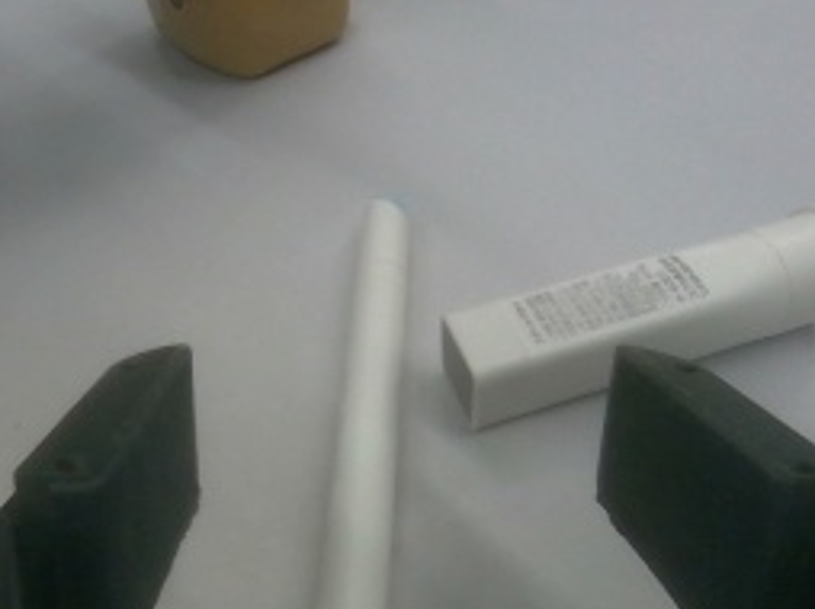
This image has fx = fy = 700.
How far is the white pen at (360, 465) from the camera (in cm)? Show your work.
Physical size ≈ 1.2 cm
Edge pixels: (335, 464), (396, 468)
Apparent size = √((396 − 335)² + (468 − 464)²) = 61 px
Depth = focal length × physical size ÷ apparent size = 700 × 1.2 ÷ 61 = 13.8 cm
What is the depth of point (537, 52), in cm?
25.4
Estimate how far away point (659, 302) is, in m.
0.143
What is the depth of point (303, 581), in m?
0.134
